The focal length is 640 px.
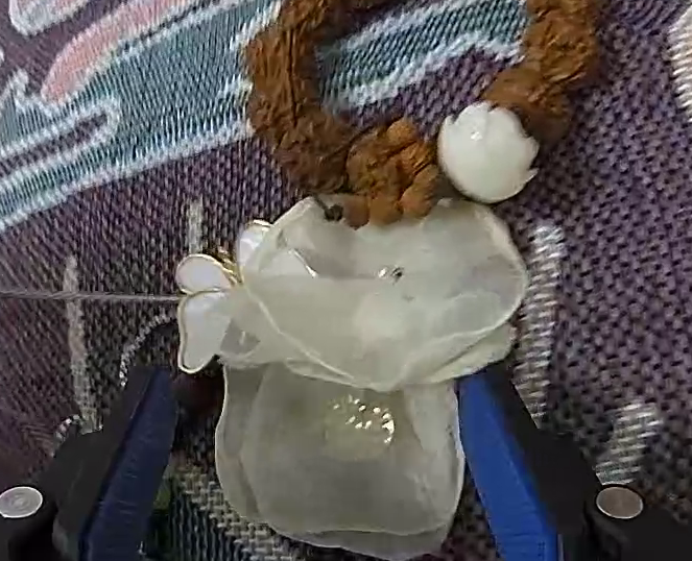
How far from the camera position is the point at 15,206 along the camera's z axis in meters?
0.210

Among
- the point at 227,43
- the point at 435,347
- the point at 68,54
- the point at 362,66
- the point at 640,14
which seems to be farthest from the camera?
the point at 68,54

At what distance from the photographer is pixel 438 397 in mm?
126

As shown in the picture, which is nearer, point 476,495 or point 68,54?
point 476,495

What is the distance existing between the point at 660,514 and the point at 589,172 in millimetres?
85

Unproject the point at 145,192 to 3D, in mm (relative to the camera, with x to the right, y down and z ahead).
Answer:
(-60, -26, 186)

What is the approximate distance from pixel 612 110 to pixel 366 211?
0.209ft

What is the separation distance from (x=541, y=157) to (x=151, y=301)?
0.356 feet

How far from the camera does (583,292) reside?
130 millimetres

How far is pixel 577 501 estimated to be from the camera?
8.0 centimetres

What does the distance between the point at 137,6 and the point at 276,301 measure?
15.5 centimetres

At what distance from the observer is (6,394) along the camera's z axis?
0.604ft

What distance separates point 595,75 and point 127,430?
4.95 inches

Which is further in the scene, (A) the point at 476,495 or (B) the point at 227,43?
(B) the point at 227,43

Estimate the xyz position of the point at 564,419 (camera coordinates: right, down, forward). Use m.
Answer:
(0.045, 0.029, 0.125)

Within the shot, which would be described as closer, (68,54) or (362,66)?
(362,66)

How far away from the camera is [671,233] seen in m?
0.126

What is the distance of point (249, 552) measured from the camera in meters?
0.141

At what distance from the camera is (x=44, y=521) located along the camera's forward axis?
73 millimetres

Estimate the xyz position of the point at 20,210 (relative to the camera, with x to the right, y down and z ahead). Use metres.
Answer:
(-0.116, -0.023, 0.208)

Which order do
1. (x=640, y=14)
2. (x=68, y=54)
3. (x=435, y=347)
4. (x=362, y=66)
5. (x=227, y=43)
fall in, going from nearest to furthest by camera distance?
(x=435, y=347), (x=640, y=14), (x=362, y=66), (x=227, y=43), (x=68, y=54)

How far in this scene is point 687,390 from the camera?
0.116 metres

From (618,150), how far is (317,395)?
8.6 cm
